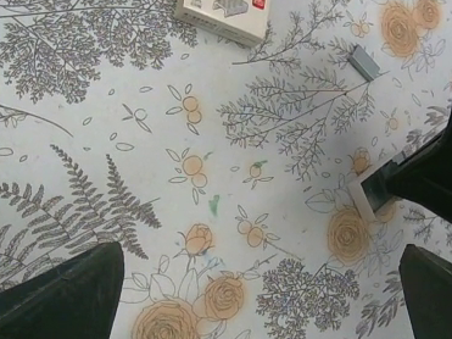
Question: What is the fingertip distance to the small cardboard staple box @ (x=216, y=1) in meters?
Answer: around 0.188 m

